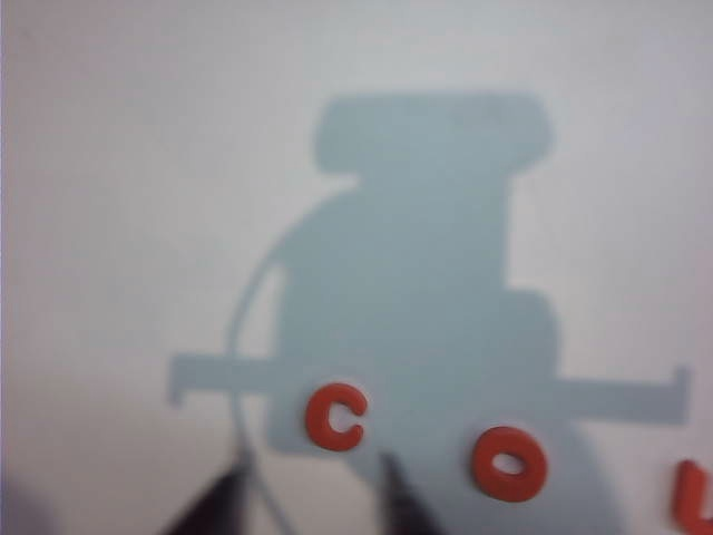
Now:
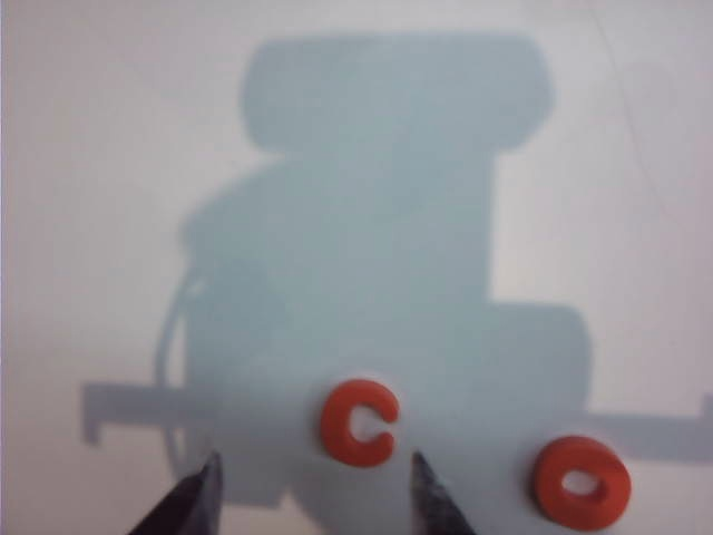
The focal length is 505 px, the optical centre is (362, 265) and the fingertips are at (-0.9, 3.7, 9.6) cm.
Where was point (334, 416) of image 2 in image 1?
[316, 412]
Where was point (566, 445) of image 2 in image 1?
[497, 434]
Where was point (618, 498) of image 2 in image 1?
[538, 476]
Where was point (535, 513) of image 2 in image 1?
[474, 488]
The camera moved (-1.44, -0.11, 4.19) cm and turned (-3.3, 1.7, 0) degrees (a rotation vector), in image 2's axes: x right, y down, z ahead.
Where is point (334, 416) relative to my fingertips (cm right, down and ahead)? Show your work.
Same point in image 1: (316, 412)
Lens distortion: small
Corrected for the turn = (316, 412) rotated by (3.3, -1.7, 0) degrees = (302, 381)
Parallax in y = 381 - 416 = -35 px
Pixels from centre = 381 - 265 = 116 px
Depth = (focal length * move down - pixels from centre * move ahead) / parallax = (505 * (-0.11) - 116 * 4.19) / (-35) = (-55.55 - 486.04) / (-35) = -541.59 / (-35) = 15.5 cm
Right of the camera = (x - centre x) * depth / focal length = (334 - 362) * 15.5 / 505 = -0.9 cm
Down from the camera = (y - centre y) * depth / focal length = (416 - 265) * 15.5 / 505 = 4.6 cm
From the fingertips = (right, down, depth) - fingertips = (-0.9, 4.6, 15.5) - (-0.9, 3.7, 9.6) = (0.0, 0.9, 5.9) cm
If I closed now, would that point be between the fingertips? no
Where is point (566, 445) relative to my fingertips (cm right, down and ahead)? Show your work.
Same point in image 1: (497, 434)
Lens distortion: small
Corrected for the turn = (497, 434) rotated by (3.3, -1.7, 0) degrees = (479, 401)
Parallax in x = 479 - 566 = -87 px
Pixels from centre = 479 - 362 = 117 px
Depth = (focal length * move right - pixels from centre * move ahead) / parallax = (505 * (-1.44) - 117 * 4.19) / (-87) = (-727.2 - 490.23) / (-87) = -1217.43 / (-87) = 14.0 cm
Right of the camera = (x - centre x) * depth / focal length = (566 - 362) * 14.0 / 505 = 5.7 cm
Down from the camera = (y - centre y) * depth / focal length = (445 - 265) * 14.0 / 505 = 5.0 cm
From the fingertips = (right, down, depth) - fingertips = (5.7, 5.0, 14.0) - (-0.9, 3.7, 9.6) = (6.6, 1.3, 4.4) cm
If I closed now, would that point be between the fingertips? no
